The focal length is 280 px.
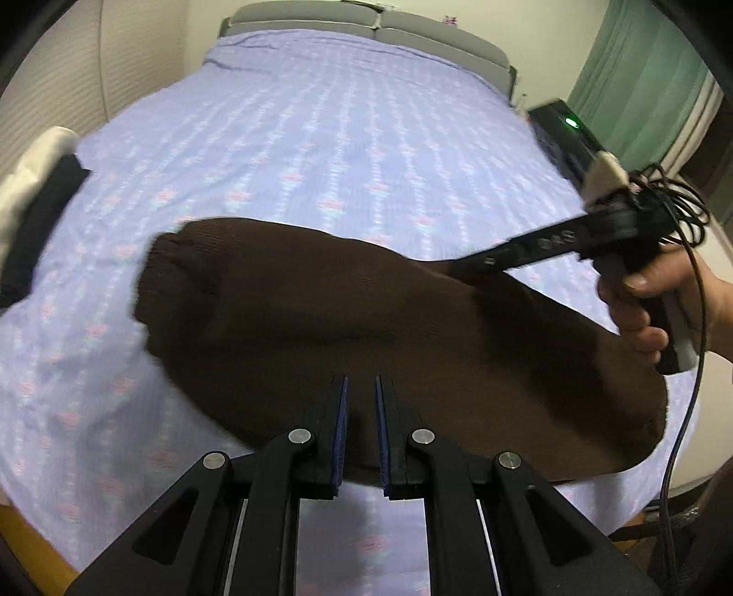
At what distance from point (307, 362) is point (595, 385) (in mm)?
237

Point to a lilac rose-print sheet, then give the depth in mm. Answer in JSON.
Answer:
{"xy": [320, 137], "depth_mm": 379}

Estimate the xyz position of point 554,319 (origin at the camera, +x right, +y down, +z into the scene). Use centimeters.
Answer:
(16.0, 0.8, 19.8)

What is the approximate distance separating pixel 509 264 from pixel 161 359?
0.802 feet

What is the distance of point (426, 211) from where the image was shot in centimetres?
32.4

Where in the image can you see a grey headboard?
[366, 23]

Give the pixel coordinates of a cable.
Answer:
[698,366]

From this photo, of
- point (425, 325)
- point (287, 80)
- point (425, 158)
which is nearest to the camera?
point (425, 325)

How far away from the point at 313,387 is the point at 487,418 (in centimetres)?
11.4

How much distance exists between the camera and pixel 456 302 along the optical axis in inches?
7.19

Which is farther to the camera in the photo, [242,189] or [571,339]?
[242,189]

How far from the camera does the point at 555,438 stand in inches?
6.35

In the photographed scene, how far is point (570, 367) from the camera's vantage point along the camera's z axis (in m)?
0.18

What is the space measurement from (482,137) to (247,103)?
56.9 centimetres

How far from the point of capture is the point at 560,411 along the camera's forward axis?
6.72 inches

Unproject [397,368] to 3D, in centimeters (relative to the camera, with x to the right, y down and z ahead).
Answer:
(1.9, 3.5, 16.5)

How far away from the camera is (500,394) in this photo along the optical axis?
0.563 ft

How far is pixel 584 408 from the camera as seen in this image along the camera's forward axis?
17.0cm

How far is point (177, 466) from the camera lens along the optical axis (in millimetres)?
132

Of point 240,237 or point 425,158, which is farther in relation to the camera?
point 425,158
